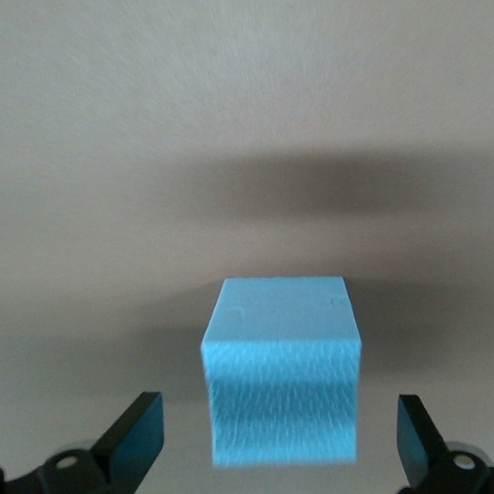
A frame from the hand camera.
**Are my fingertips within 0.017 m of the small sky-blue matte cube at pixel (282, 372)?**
No.

